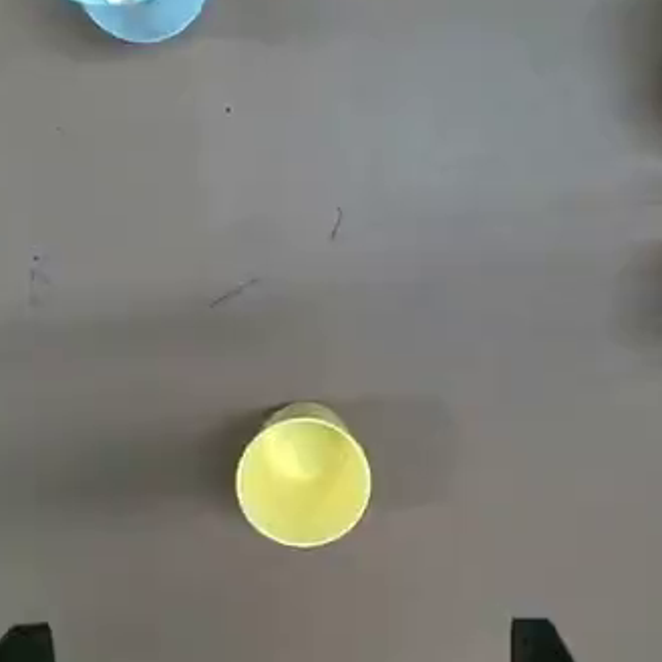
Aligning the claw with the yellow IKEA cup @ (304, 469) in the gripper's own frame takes 1 centimetre left and 5 centimetres down.
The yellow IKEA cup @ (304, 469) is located 32 centimetres from the end effector's fingertips.
